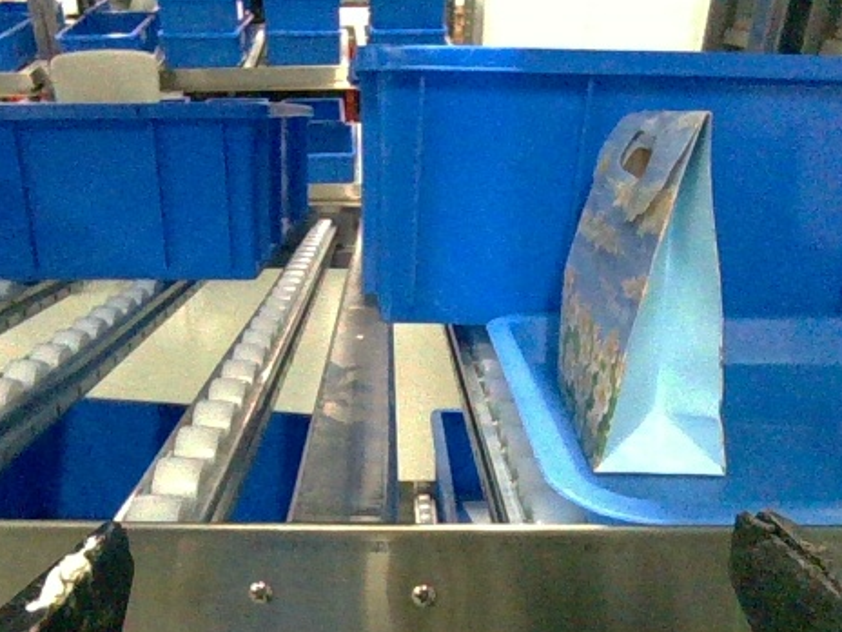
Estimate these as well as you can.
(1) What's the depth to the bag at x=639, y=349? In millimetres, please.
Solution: Around 311 millimetres
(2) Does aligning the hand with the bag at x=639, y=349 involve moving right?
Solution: Yes
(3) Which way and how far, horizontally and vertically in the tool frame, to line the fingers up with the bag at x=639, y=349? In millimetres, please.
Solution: Right: 105 millimetres, then down: 77 millimetres
